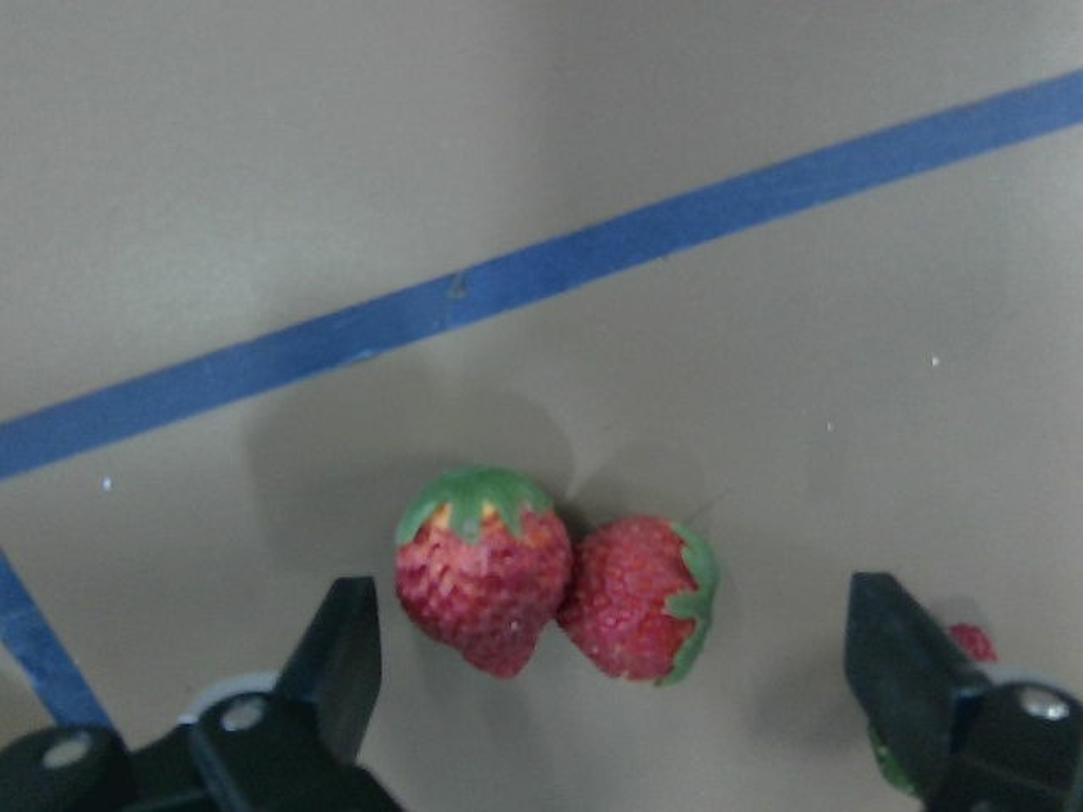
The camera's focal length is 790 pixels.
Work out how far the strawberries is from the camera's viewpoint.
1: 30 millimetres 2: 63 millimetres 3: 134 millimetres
3
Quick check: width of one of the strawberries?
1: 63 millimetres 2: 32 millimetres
2
